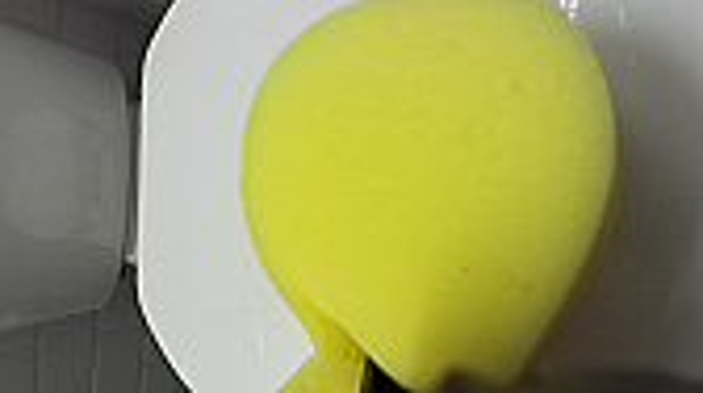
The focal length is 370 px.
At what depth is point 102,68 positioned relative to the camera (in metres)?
0.382

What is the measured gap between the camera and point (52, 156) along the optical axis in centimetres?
34.9

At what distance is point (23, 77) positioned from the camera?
1.091 feet

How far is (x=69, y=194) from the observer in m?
0.373

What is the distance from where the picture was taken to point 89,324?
0.617 m

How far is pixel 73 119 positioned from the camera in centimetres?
35.8

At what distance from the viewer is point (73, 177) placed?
1.216 feet

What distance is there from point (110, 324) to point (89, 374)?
0.283ft

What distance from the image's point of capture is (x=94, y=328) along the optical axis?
621mm

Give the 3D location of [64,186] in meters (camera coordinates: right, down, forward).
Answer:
(-0.280, -0.014, 0.367)

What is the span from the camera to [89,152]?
0.377m

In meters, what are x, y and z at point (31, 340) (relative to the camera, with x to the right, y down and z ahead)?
(-0.478, 0.218, 0.559)

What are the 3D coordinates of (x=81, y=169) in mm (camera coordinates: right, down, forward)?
(-269, -32, 376)
